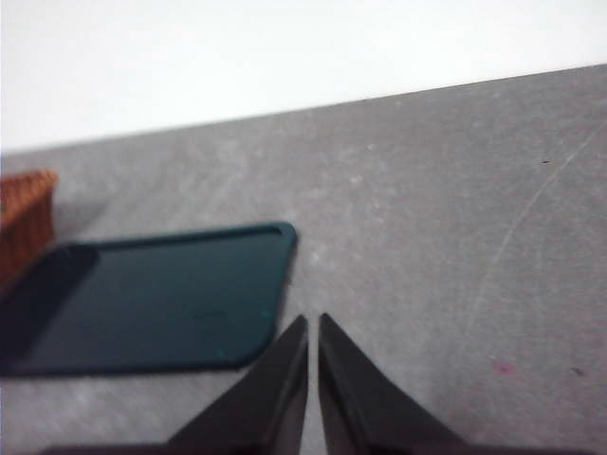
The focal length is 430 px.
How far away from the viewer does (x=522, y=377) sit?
0.232 metres

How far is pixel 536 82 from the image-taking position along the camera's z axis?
0.611m

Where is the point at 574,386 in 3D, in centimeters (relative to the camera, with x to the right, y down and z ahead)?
(13.6, 8.3, 22.3)

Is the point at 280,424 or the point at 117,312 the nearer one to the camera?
the point at 280,424

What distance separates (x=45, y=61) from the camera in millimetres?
722

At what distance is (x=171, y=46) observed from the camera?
68.8cm

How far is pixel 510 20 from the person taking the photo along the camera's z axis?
60.3 centimetres

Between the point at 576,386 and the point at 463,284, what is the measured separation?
94 millimetres

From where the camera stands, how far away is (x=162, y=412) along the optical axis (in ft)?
0.847

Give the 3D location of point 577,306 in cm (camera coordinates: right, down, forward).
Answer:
(16.4, 5.0, 26.5)

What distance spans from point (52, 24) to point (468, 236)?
723mm

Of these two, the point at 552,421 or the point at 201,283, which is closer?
the point at 552,421

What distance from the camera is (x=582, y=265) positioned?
0.293 m

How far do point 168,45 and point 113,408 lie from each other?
591 mm

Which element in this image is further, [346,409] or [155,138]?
[155,138]

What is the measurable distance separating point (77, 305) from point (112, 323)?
0.051m

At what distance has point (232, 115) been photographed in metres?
0.739

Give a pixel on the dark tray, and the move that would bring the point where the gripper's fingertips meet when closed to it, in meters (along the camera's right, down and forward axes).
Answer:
[153,299], offset (-0.129, 0.029, 0.224)
